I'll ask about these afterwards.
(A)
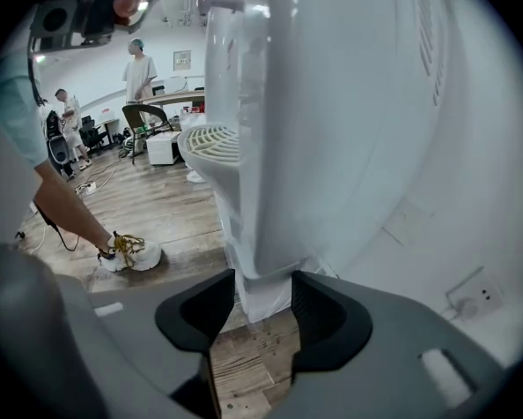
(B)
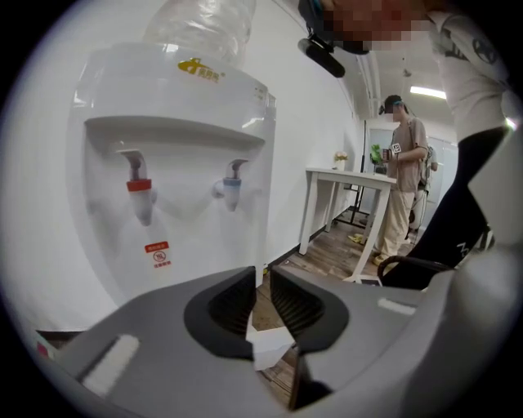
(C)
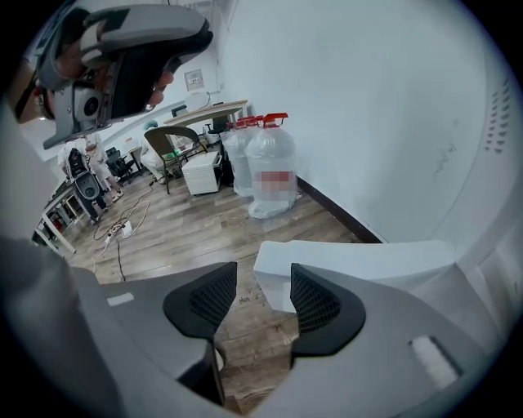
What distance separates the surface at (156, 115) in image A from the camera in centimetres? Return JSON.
{"estimate_cm": 93.6}

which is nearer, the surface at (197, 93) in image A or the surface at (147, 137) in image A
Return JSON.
{"estimate": "surface at (147, 137) in image A"}

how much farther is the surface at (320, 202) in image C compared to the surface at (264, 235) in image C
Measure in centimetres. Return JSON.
{"estimate_cm": 12.5}

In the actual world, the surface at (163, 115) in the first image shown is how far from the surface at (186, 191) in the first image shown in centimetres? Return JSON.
{"estimate_cm": 99.1}

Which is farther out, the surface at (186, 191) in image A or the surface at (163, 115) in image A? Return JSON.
{"estimate": "surface at (163, 115) in image A"}

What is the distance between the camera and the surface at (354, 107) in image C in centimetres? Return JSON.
{"estimate_cm": 33.2}

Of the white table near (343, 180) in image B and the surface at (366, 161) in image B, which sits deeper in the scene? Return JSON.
{"estimate": "surface at (366, 161) in image B"}

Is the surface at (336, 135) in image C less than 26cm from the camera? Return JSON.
{"estimate": false}

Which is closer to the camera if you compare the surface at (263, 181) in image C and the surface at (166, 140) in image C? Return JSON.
{"estimate": "surface at (263, 181) in image C"}

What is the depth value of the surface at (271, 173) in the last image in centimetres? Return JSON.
{"estimate_cm": 59.6}

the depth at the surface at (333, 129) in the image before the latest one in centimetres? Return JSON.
{"estimate_cm": 113.9}

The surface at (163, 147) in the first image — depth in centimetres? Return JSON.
{"estimate_cm": 98.2}

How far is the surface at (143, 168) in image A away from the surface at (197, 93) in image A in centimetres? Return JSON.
{"estimate_cm": 113.1}

